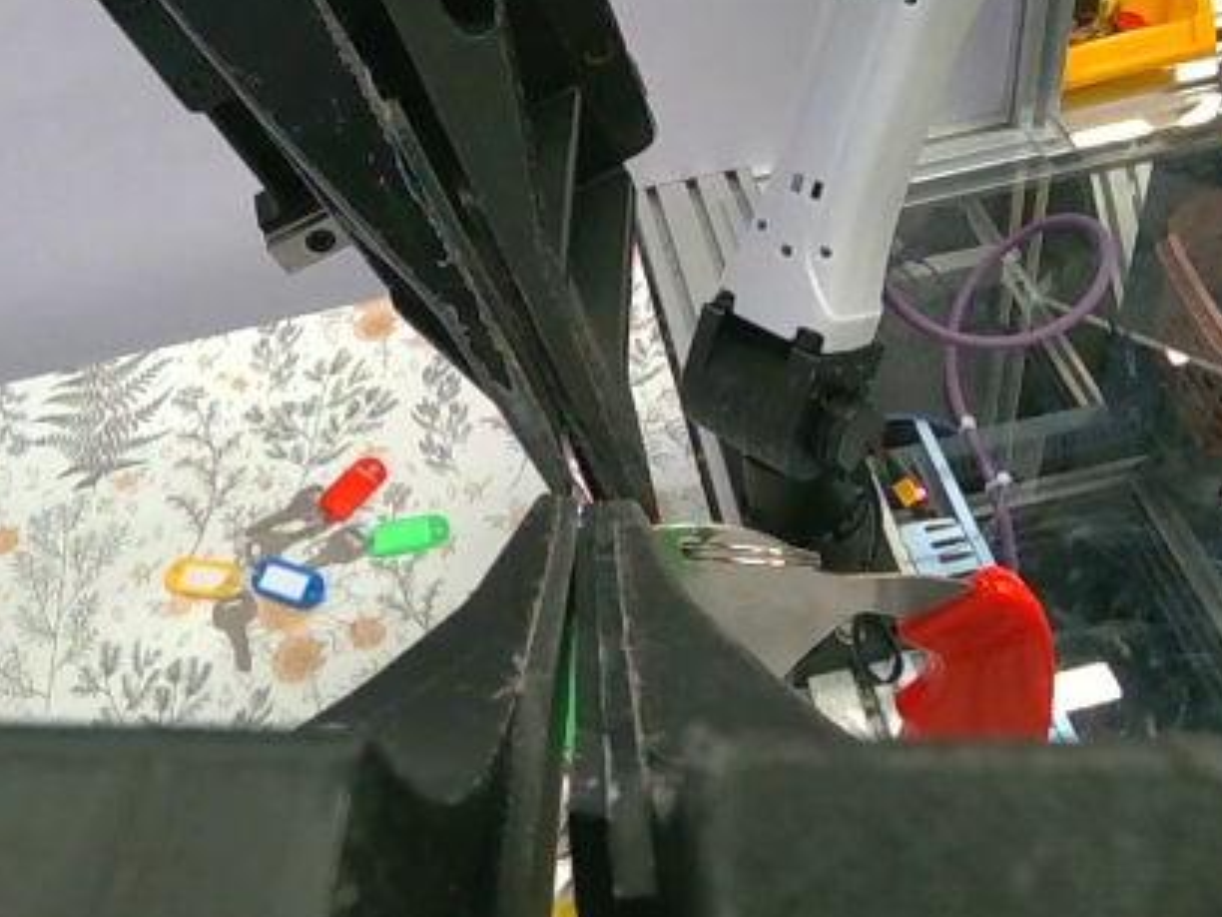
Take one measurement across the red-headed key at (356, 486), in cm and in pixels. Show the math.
Real size ≈ 4.5 cm
Edge pixels: (327, 516), (380, 463)
Apparent size = √((380 − 327)² + (516 − 463)²) = 75 px
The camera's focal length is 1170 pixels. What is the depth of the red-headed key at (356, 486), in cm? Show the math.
Distance = focal length × real size ÷ apparent size = 1170 × 4.5 ÷ 75 = 70.2 cm
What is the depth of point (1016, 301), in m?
0.739
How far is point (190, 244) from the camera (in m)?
0.846
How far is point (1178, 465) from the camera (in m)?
0.629
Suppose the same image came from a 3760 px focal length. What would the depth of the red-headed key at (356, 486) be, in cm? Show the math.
Distance = focal length × real size ÷ apparent size = 3760 × 4.5 ÷ 75 = 225.6 cm
